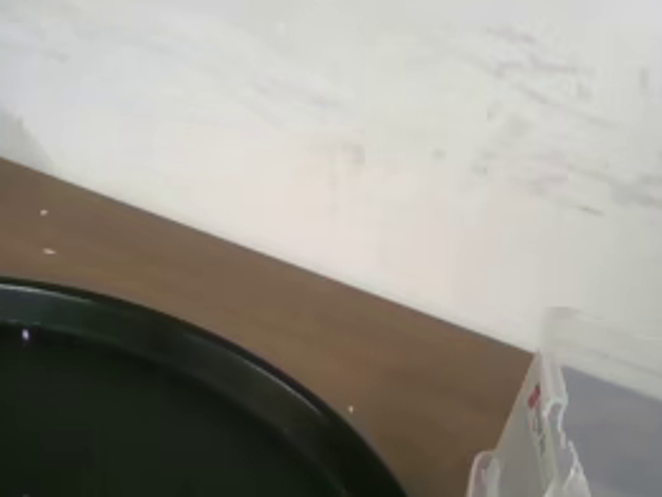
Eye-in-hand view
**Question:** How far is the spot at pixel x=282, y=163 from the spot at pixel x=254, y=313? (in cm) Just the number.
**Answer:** 13.2

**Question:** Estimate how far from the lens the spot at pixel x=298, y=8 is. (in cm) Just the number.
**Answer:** 59.4

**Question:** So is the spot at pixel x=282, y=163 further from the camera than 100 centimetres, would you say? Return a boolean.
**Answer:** False

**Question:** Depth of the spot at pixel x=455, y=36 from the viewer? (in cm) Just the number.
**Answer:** 58.5

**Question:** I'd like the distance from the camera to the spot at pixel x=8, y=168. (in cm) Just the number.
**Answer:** 64.1

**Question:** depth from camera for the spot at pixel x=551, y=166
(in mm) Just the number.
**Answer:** 601

